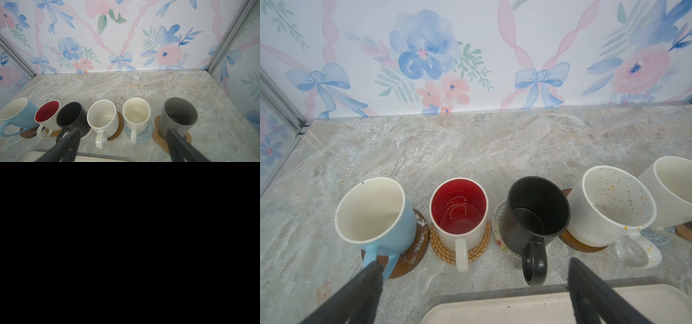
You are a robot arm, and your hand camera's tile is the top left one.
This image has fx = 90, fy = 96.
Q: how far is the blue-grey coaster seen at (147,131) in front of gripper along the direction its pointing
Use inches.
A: 5.8
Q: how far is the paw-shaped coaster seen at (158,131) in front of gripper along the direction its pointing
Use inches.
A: 5.6
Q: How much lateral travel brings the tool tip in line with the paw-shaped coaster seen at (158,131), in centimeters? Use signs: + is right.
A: 12.6
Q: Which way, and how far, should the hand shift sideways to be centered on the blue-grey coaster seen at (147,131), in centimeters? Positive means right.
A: 8.9
